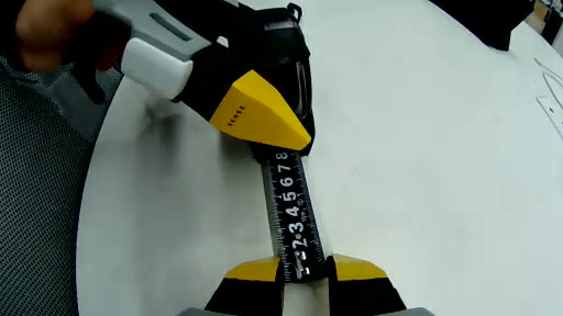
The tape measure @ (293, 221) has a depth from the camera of 12.2 centimetres.
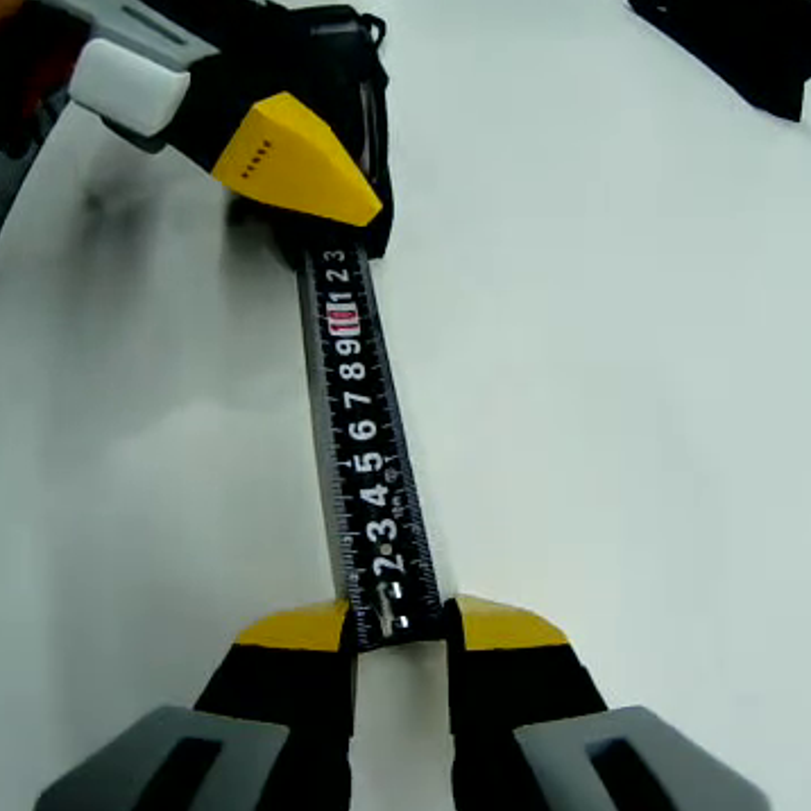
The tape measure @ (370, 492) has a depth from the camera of 12.2 centimetres.
